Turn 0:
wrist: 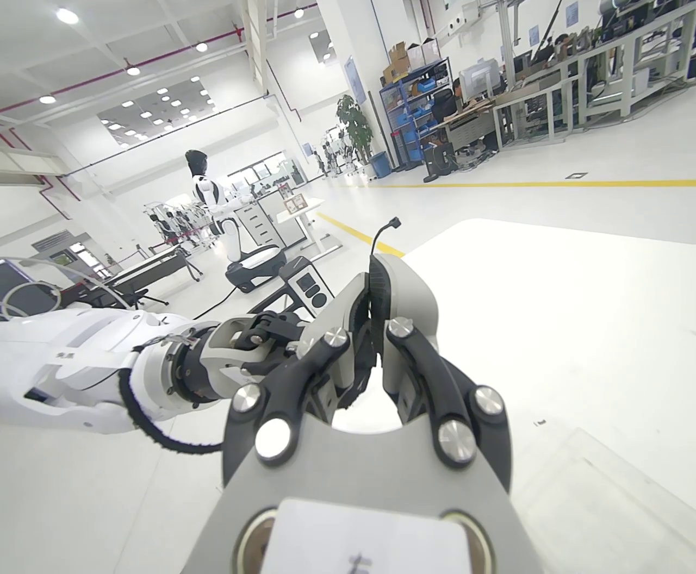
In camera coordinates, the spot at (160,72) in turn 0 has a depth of 4.94 meters.
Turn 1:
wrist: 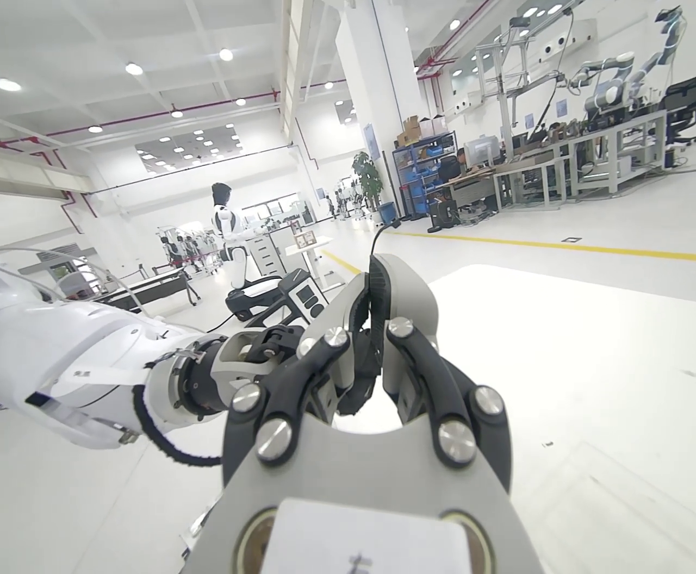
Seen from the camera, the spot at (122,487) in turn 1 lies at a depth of 1.20 meters.
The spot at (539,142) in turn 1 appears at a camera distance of 3.64 meters.
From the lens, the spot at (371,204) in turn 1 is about 5.54 meters away.
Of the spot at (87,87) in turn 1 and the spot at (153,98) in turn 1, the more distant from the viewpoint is the spot at (153,98) in turn 1.
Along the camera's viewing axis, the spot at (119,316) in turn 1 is 0.25 meters out.
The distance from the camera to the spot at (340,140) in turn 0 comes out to 5.53 meters.
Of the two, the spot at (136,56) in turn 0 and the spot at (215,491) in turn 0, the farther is the spot at (136,56) in turn 0.
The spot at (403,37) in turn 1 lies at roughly 4.41 meters from the camera.
